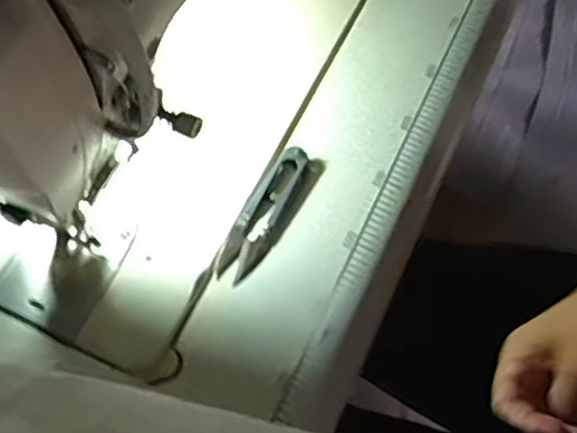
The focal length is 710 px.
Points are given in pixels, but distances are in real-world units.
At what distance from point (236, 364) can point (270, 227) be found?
0.092 m

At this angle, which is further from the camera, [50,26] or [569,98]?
[569,98]

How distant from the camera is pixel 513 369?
0.465m

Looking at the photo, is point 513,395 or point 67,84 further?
point 513,395

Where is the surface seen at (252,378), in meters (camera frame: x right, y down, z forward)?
(-0.021, 0.096, 0.421)

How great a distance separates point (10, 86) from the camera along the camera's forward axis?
26.0 centimetres

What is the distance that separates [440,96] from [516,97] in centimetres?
33.5

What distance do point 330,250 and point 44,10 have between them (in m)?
0.252

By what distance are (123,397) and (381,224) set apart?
210mm

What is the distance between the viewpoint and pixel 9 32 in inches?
9.94

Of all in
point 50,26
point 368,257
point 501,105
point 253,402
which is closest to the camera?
point 50,26

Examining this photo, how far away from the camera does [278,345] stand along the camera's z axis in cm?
42.9

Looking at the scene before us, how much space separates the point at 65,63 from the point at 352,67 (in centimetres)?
28.1

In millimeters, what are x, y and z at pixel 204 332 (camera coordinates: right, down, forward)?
(-51, 70, 429)

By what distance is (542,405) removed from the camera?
18.42 inches

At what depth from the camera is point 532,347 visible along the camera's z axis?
0.463 metres

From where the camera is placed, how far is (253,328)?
1.414 ft

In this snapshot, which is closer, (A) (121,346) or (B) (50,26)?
(B) (50,26)

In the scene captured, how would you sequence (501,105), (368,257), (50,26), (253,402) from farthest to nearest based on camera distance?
(501,105)
(368,257)
(253,402)
(50,26)

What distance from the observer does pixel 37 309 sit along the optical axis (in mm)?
430

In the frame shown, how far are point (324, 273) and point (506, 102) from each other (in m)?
0.467

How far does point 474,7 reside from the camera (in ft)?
1.861

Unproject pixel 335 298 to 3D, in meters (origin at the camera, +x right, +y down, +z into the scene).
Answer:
(0.029, 0.051, 0.444)
